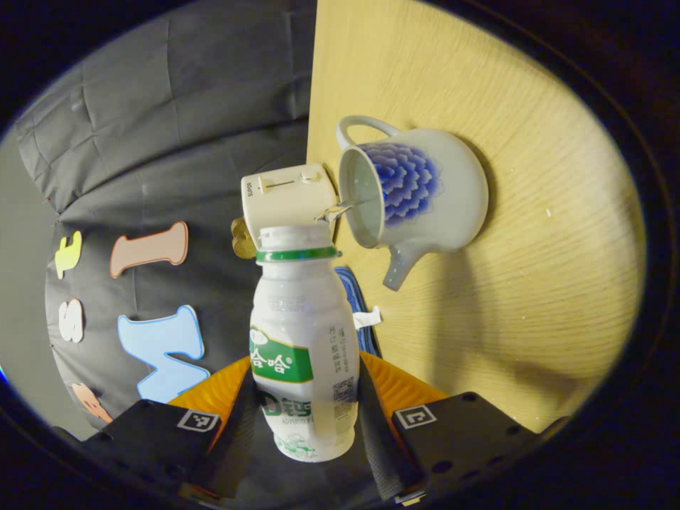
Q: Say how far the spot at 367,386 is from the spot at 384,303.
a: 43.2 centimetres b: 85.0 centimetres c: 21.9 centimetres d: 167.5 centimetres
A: c
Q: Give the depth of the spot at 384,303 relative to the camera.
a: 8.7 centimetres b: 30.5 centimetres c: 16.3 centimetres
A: b
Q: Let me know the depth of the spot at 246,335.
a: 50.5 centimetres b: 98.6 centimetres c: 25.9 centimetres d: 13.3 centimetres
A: a
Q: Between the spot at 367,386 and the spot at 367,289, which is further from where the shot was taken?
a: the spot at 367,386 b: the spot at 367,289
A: b
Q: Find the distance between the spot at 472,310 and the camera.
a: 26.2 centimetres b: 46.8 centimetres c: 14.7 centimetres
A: c
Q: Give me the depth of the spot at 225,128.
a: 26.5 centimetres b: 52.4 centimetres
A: b
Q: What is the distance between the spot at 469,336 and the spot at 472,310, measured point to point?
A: 2.5 centimetres
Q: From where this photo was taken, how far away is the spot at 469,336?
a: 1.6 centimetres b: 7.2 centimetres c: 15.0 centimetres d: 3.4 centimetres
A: c
